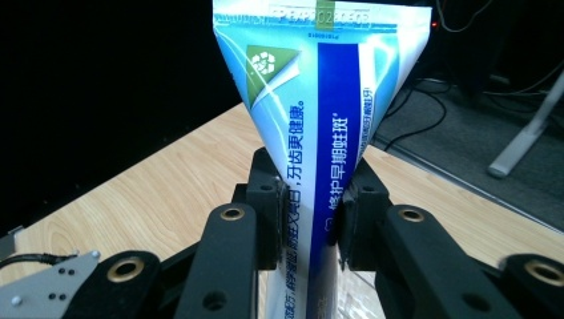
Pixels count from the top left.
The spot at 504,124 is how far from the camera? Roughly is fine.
Roughly 1451 mm.
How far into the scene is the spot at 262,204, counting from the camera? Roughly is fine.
Roughly 77 mm.
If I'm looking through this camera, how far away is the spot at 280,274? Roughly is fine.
Roughly 94 mm.
